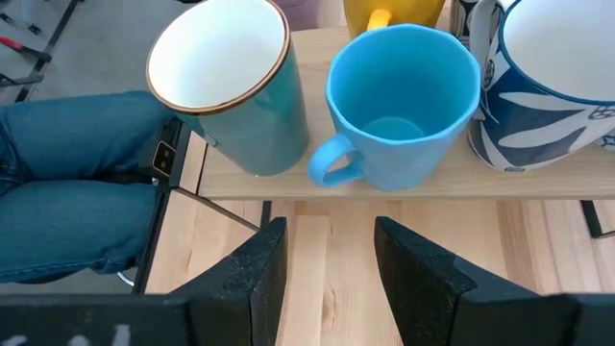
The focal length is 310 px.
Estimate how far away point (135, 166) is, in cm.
70.4
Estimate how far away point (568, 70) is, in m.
0.166
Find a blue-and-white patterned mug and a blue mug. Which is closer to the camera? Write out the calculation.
Blue-and-white patterned mug: at (548, 86), depth ≈ 15.4 cm
Blue mug: at (404, 106), depth ≈ 26.8 cm
Depths: 15.4 < 26.8
Closer to the camera: blue-and-white patterned mug
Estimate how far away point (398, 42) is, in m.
0.219
